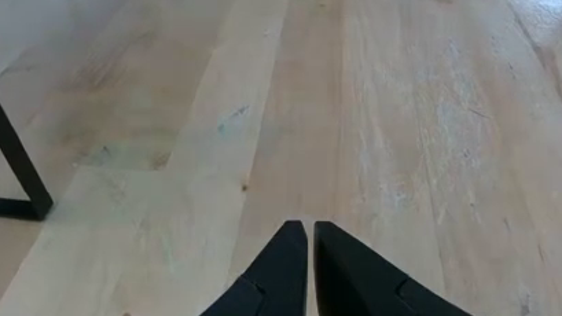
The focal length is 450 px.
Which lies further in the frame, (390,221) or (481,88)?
(481,88)

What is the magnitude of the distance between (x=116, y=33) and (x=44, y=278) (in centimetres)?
22.5

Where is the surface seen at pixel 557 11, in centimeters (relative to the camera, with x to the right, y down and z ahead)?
(23.9, -12.7, 39.1)

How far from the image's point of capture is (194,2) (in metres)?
0.399

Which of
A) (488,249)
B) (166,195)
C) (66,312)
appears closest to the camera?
(66,312)

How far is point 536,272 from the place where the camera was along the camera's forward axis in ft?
0.675

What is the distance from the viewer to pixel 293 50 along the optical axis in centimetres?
34.0

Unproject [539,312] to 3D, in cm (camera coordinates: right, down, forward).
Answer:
(11.0, 6.6, 19.2)

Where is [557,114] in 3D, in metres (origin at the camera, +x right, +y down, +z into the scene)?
(0.176, -0.028, 0.289)

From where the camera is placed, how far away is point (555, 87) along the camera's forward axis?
310mm

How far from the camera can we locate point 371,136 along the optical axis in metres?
0.271

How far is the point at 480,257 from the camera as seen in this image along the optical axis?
211 millimetres

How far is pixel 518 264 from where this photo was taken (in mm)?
208

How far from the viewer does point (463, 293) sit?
19.7 centimetres

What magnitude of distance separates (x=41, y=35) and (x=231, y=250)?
266mm

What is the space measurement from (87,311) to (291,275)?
0.485ft

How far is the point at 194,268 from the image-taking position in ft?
0.667

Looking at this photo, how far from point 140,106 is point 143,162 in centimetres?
5.4

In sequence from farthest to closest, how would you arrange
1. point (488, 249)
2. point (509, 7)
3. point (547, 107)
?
point (509, 7) > point (547, 107) > point (488, 249)

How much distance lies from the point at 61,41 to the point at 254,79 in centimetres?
16.5

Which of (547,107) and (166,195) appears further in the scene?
(547,107)

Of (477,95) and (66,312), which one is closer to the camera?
(66,312)

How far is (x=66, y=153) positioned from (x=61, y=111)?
0.042 metres
